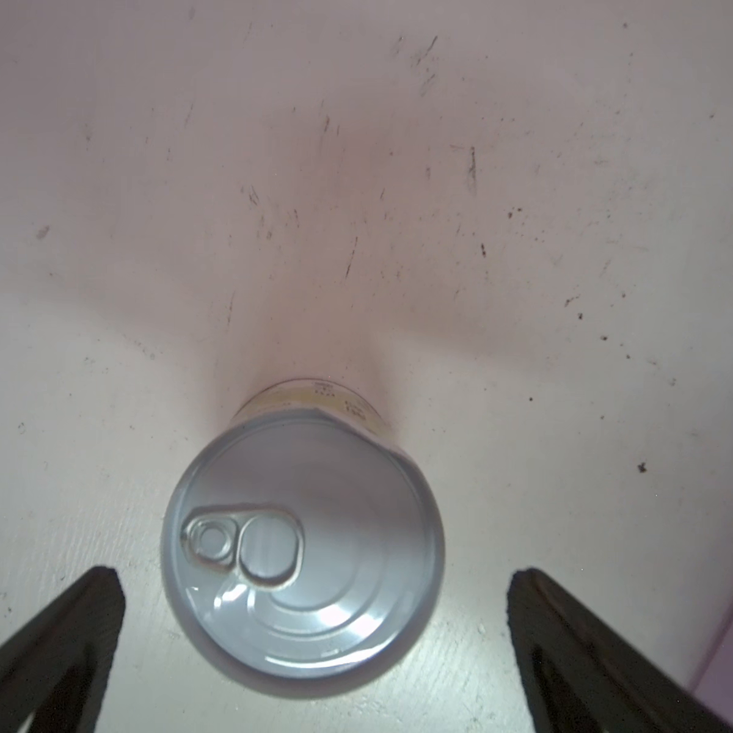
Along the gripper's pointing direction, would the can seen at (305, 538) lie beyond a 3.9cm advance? no
